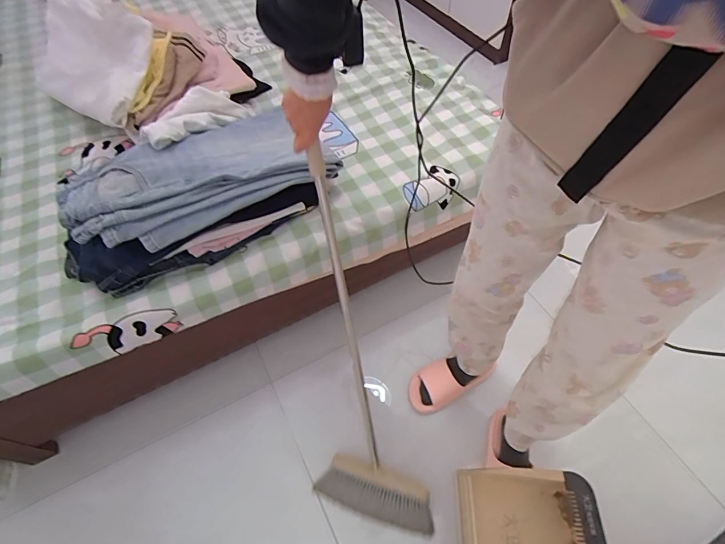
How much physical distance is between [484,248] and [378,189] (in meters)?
0.39

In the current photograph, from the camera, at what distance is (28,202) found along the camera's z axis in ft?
3.07

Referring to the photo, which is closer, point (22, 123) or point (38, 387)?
point (38, 387)

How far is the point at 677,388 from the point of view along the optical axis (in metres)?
1.21

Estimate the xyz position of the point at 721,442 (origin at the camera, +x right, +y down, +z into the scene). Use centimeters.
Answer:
(98.0, 46.4, 107.2)

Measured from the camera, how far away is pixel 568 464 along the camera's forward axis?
1181mm

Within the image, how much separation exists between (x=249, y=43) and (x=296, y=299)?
1061mm

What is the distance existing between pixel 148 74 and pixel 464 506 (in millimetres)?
1231

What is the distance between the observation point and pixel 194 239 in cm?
77.0

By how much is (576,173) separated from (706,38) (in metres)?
0.22

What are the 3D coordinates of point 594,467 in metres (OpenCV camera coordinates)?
(0.677, 0.572, 1.148)

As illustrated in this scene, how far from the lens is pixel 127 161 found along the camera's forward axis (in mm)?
785

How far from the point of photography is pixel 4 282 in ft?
2.62

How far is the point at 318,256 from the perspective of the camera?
87.7cm

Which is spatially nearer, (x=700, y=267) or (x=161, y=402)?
(x=700, y=267)

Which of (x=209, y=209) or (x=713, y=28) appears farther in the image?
(x=209, y=209)

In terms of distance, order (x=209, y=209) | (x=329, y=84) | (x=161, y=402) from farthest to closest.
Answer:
(x=161, y=402) > (x=209, y=209) > (x=329, y=84)

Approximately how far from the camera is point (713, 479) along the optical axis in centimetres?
102.1

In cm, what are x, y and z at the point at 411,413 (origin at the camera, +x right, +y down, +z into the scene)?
(18.6, 53.7, 149.4)

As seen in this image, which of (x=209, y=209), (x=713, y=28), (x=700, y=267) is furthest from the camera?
(x=209, y=209)

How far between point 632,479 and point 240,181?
1287mm

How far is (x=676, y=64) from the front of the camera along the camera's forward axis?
0.32 metres

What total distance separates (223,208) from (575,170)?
59.2 cm
